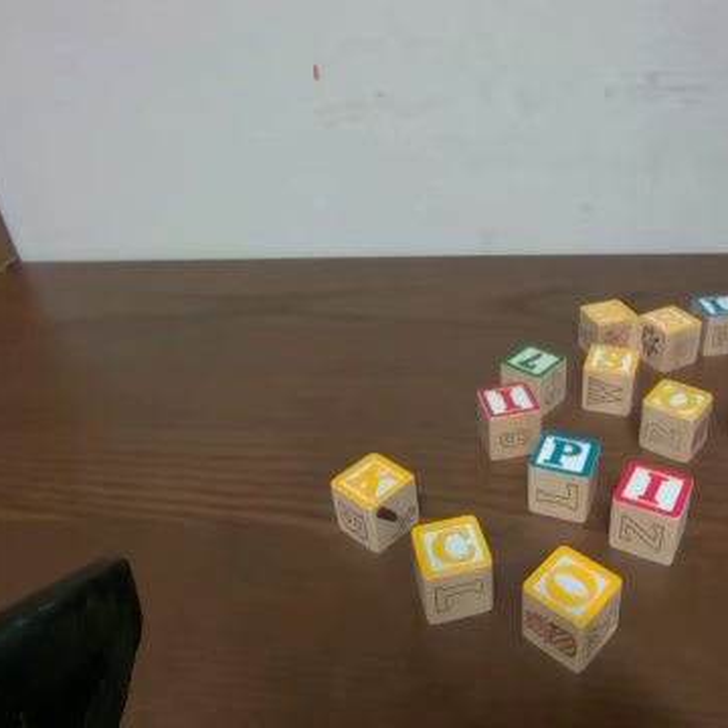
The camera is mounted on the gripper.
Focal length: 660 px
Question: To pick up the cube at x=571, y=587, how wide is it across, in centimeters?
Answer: The cube at x=571, y=587: about 4.0 cm.

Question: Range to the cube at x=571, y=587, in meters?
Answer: Estimated at 0.257 m.

